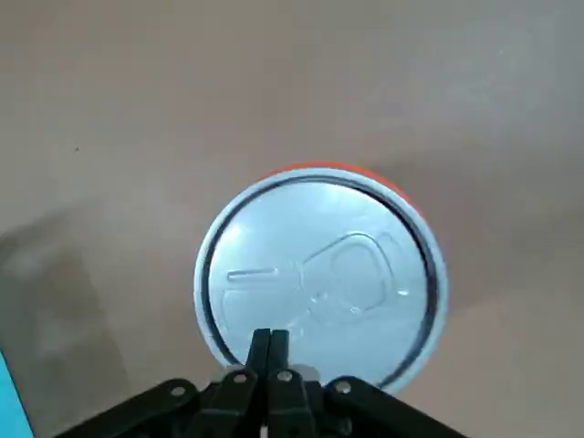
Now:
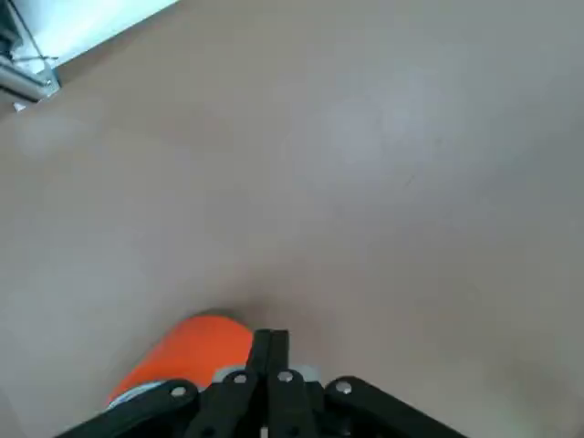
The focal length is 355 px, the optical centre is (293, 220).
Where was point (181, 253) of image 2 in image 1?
[312, 89]
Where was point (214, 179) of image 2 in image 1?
out of view
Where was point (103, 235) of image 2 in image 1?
[215, 60]
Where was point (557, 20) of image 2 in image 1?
out of view
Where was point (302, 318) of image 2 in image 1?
[468, 193]
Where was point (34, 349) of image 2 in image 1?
[119, 197]
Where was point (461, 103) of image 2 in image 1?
out of view
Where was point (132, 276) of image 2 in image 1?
[246, 116]
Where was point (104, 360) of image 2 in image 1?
[199, 222]
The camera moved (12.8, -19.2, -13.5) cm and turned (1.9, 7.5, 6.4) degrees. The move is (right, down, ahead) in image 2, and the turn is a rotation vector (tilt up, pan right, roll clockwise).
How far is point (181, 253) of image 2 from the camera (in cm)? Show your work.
Same point in image 1: (312, 89)
Lens distortion: small
With the camera's turn undone = (312, 89) rotated by (-1.9, -7.5, -6.4) degrees = (252, 103)
Shift in y = 103 - 253 = -150 px
Pixels from centre = 103 - 220 = -117 px
Depth = (focal length * move down - pixels from centre * move ahead) / shift = (355 * (-19.2) - (-117) * (-13.5)) / (-150) = (-6816 - 1579.5) / (-150) = -8395.5 / (-150) = 56.0 cm
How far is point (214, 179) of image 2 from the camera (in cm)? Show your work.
Same point in image 1: out of view, so can't triangulate
Estimated depth: about 55.2 cm
